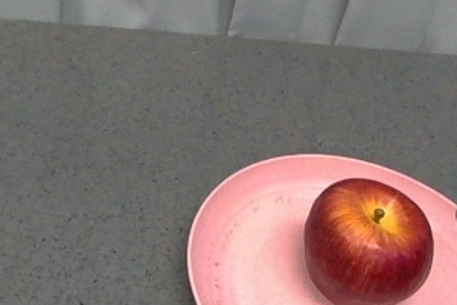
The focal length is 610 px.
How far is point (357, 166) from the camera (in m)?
0.50
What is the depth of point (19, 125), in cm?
57.2
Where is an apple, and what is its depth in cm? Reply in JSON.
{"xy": [366, 232], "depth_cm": 37.5}
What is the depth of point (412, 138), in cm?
58.5
